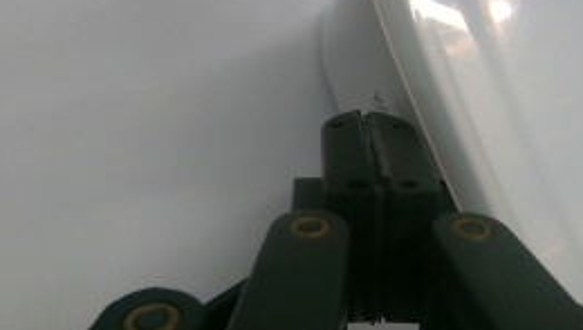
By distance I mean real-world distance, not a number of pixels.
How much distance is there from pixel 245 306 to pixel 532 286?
0.038 m

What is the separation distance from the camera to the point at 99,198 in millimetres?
127

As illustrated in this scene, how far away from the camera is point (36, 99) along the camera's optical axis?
12.7 centimetres

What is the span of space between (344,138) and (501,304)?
0.049 meters

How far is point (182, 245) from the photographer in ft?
0.419

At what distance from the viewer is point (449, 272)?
6.8 centimetres

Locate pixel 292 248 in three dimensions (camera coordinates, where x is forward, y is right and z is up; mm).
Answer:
(73, 0, -12)

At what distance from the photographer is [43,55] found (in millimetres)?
129

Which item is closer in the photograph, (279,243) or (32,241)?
(279,243)

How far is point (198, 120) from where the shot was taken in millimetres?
131

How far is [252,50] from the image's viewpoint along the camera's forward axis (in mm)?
135

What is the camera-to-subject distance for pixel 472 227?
0.251 feet

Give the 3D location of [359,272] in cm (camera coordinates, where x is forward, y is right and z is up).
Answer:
(8.6, 1.2, -1.9)

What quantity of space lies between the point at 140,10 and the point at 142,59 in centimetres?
1.4

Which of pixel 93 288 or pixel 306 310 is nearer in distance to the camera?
pixel 306 310

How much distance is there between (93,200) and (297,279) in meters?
0.079

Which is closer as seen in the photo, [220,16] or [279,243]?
[279,243]
